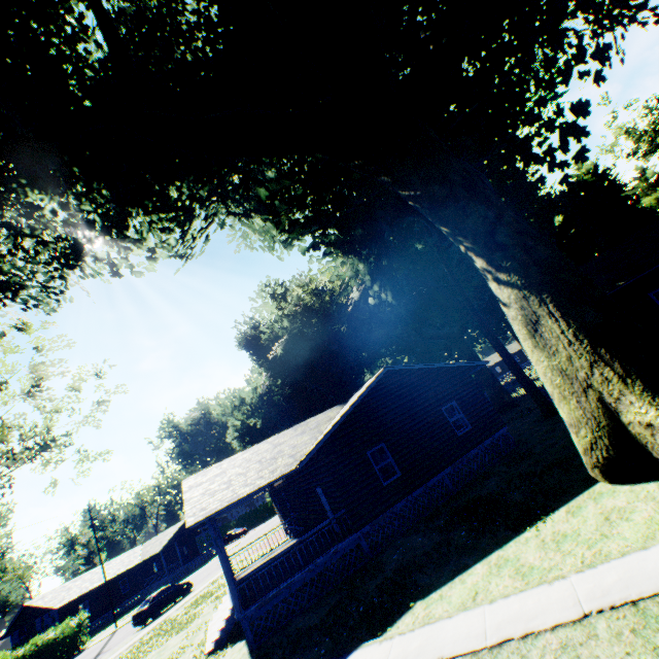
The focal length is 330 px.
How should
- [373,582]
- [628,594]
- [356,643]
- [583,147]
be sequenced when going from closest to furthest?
[628,594] < [356,643] < [373,582] < [583,147]

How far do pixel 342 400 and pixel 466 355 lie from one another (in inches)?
529

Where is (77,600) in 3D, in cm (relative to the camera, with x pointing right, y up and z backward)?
(-3042, -3278, -3981)

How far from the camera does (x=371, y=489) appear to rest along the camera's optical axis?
14.5 meters

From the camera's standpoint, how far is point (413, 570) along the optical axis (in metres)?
10.3

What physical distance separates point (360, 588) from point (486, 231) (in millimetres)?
12507

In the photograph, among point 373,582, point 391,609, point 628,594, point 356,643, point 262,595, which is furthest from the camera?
point 262,595

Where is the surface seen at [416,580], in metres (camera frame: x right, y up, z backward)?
(2.53, -7.29, -9.58)

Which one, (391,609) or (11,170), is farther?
(11,170)

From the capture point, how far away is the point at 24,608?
132ft

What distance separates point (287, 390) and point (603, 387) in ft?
79.6

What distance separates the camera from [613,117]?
46156mm

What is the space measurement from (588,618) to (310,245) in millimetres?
19108

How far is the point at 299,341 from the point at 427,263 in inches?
511

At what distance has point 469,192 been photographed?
35.2 feet

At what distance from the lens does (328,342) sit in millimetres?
33469

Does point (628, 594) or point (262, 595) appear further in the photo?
point (262, 595)

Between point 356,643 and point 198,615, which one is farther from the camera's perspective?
point 198,615

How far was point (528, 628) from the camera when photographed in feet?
18.7

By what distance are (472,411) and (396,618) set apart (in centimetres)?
1170

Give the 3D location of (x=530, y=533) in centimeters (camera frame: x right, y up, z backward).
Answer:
(534, -542, -873)

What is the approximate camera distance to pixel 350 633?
28.9 ft

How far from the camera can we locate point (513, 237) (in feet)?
32.9
